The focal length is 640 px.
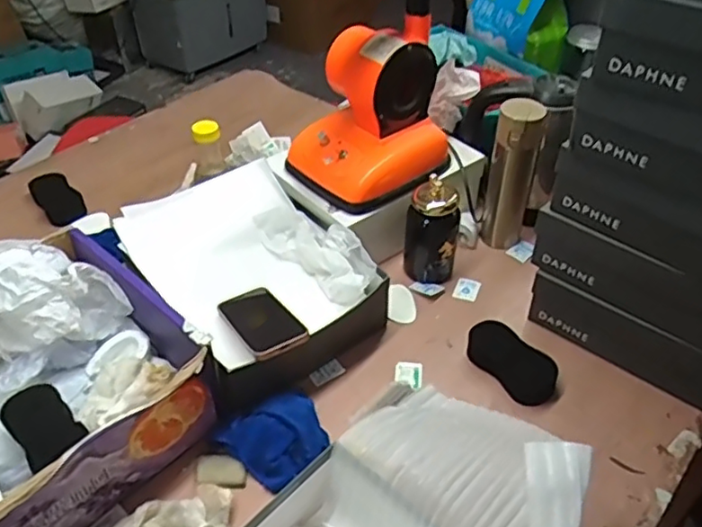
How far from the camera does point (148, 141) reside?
126.1 cm

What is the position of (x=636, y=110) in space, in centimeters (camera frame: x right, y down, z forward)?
(28.9, -15.5, 64.8)

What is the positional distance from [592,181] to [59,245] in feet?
2.23

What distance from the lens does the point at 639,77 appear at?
61.8 centimetres

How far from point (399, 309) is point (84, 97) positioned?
6.481 ft

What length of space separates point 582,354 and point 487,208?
11.15 inches

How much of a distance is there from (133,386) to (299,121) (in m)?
0.75

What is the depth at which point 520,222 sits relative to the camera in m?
1.03

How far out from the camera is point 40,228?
1.08 meters

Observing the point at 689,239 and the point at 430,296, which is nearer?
the point at 689,239

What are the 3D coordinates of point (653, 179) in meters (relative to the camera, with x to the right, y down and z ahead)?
(0.321, -0.089, 0.681)

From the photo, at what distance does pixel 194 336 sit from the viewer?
2.331ft

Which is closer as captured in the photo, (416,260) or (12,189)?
(416,260)

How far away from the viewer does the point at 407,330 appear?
3.020ft

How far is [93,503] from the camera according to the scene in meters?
0.68

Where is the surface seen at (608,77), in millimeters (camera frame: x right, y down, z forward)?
(256, -185, 638)

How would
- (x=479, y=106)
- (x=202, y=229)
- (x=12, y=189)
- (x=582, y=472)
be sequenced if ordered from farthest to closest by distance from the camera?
(x=12, y=189)
(x=479, y=106)
(x=202, y=229)
(x=582, y=472)

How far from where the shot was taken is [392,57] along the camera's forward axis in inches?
33.54

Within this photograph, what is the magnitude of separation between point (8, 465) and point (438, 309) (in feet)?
1.88

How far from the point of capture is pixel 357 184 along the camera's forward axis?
920 mm

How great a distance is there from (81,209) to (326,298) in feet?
1.70

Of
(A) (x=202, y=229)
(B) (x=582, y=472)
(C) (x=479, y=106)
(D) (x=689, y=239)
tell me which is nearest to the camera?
(B) (x=582, y=472)

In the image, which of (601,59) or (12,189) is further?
(12,189)
